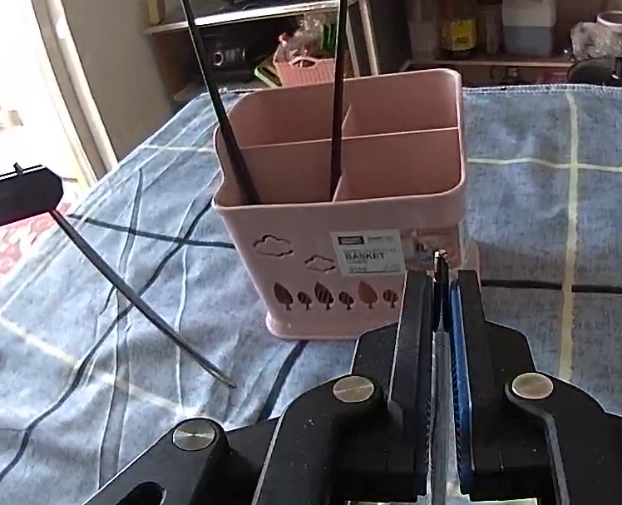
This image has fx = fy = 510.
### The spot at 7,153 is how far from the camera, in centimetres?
Approx. 295.8 cm.

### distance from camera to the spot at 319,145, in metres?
Approx. 0.297 m.

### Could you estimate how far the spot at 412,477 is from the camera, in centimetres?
Approx. 7.0 cm.

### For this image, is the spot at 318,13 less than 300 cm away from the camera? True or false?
True.

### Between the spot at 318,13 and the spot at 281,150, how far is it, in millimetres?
Approx. 1148 mm.

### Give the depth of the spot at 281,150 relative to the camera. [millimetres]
Approx. 306 mm.

